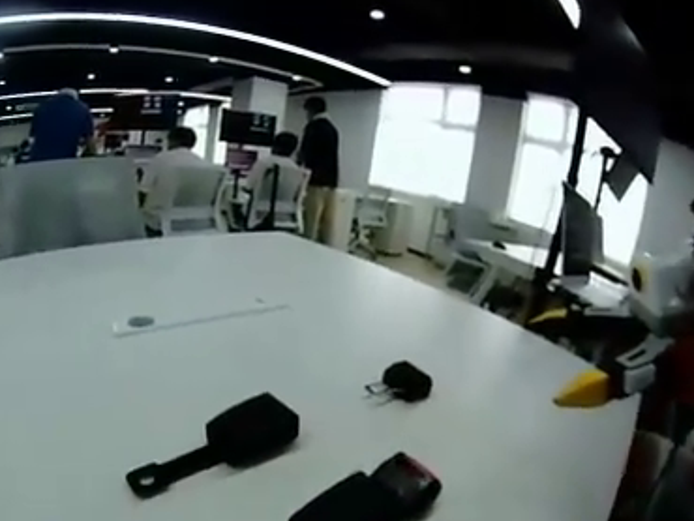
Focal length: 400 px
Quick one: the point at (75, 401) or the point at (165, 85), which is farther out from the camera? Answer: The point at (165, 85)
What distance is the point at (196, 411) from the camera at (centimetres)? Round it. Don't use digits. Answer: Thirty-four centimetres
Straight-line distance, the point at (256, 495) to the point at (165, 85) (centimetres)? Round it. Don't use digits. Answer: Seven hundred ten centimetres
